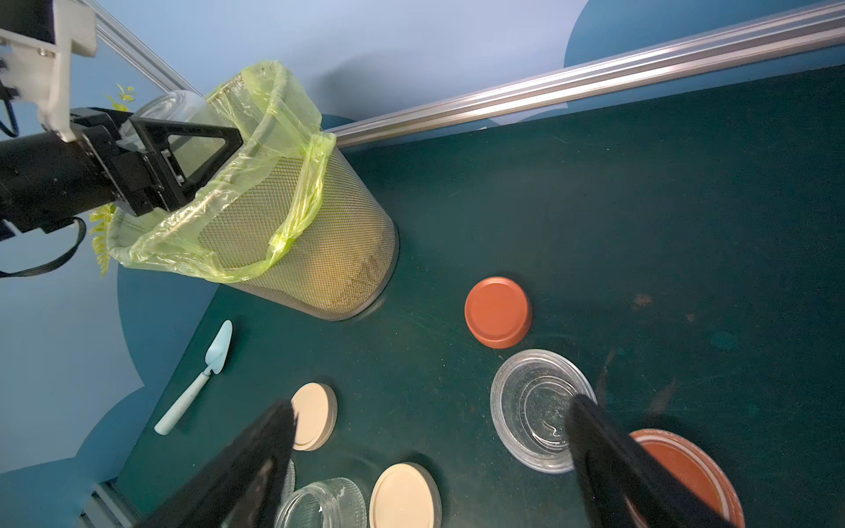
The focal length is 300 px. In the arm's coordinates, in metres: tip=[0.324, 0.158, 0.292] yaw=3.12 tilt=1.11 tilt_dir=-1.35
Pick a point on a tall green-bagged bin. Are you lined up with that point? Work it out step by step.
Tall green-bagged bin: at (286, 232)
Going straight down, the gripper lands at: (525, 446)
Gap right in the image ≈ -0.196 m
Gap up in the image ≈ 0.178 m
Image right, in the arm's axes = (cos(yaw), sin(yaw)) = (cos(3.12), sin(3.12)) = (-1.000, 0.022)
Image up, in the arm's axes = (-sin(yaw), cos(yaw)) = (-0.022, -1.000)
Move = gap right × image right + gap up × image up = -0.196 × (-1.000, 0.022) + 0.178 × (-0.022, -1.000) = (0.192, -0.182) m
Target = tip + move = (0.324, 0.158) + (0.192, -0.182) = (0.516, -0.024) m
Distance to move = √(0.192² + (-0.182)²) = 0.265 m
Lined up (within 0.02 m)? 0.265 ≥ 0.02, so no
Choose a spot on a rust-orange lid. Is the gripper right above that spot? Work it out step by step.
Rust-orange lid: at (682, 457)
Going straight down, the gripper lands at: (525, 446)
Gap right in the image ≈ 0.116 m
Gap up in the image ≈ -0.004 m
Image right, in the arm's axes = (cos(yaw), sin(yaw)) = (cos(3.12), sin(3.12)) = (-1.000, 0.022)
Image up, in the arm's axes = (-sin(yaw), cos(yaw)) = (-0.022, -1.000)
Move = gap right × image right + gap up × image up = 0.116 × (-1.000, 0.022) + (-0.004) × (-0.022, -1.000) = (-0.116, 0.007) m
Target = tip + move = (0.324, 0.158) + (-0.116, 0.007) = (0.208, 0.165) m
Distance to move = √((-0.116)² + 0.007²) = 0.116 m
Lined up (within 0.02 m)? 0.116 ≥ 0.02, so no
